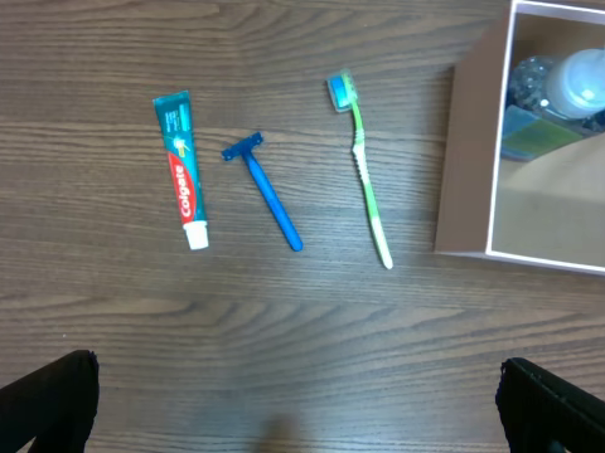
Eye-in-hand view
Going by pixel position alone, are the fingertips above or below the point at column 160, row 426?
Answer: above
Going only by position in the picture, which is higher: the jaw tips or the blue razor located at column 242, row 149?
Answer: the blue razor located at column 242, row 149
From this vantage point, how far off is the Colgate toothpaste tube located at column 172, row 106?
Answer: 376 millimeters
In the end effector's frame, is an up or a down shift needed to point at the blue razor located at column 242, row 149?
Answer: down
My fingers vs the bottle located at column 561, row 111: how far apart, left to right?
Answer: 173 millimeters to the right
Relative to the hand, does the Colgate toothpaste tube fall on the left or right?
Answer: left
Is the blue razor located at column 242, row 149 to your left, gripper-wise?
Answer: yes
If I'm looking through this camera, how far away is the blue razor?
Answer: 372 millimeters
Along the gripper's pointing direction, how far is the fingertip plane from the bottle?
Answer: 205 millimeters
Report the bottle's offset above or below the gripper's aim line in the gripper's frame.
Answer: 23 millimeters up
